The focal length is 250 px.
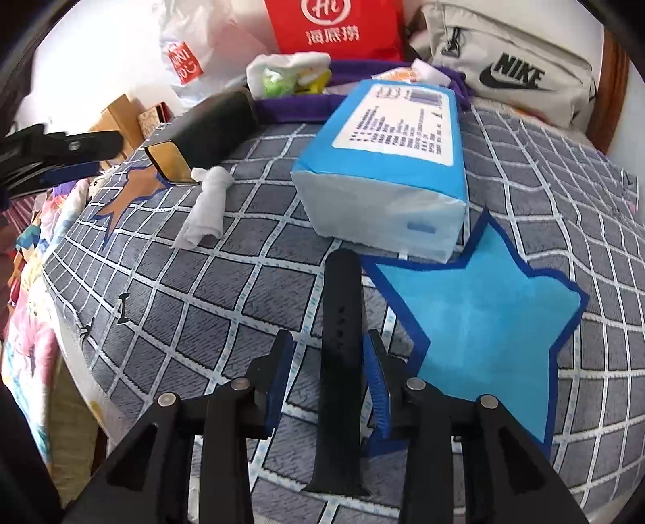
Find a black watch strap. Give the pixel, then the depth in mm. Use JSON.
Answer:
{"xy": [341, 322], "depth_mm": 125}

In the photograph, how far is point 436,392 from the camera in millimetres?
70

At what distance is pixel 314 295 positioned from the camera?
0.14m

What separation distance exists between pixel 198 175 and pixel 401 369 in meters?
0.23

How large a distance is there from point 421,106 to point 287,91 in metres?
0.23

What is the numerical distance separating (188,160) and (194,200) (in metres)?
0.04

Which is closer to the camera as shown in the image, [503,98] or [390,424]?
[390,424]

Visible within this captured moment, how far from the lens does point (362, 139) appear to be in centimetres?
12.0

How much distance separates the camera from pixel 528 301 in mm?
111

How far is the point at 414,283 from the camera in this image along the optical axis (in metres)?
0.13

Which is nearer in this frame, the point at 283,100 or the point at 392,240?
the point at 392,240

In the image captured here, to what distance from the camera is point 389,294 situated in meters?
0.13

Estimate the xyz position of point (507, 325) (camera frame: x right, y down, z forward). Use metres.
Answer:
(0.098, 0.028, 0.108)

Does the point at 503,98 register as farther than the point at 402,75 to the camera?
Yes

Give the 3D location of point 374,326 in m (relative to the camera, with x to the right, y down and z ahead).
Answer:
(0.024, 0.027, 0.124)

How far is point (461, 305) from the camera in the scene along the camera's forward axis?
0.12m

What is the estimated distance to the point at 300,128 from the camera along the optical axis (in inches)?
9.74

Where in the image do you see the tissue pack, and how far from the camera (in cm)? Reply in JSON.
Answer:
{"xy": [386, 169], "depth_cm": 10.6}

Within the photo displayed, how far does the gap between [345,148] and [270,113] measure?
0.20 meters
